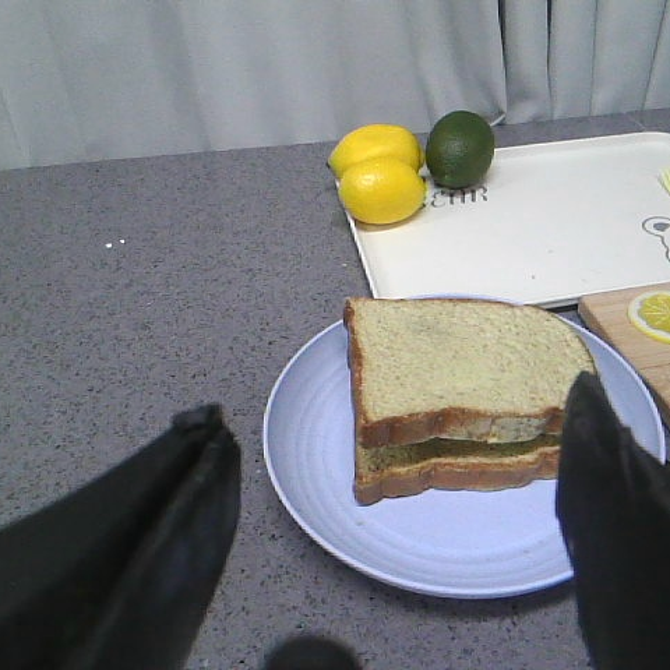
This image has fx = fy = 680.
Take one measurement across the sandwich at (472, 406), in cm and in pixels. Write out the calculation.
Actual size ≈ 11.9 cm
Edge pixels: (466, 299), (477, 489)
Apparent size = √((477 - 466)² + (489 - 299)²) = 190 px
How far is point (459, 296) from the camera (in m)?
0.51
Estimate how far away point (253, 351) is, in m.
0.49
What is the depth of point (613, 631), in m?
0.09
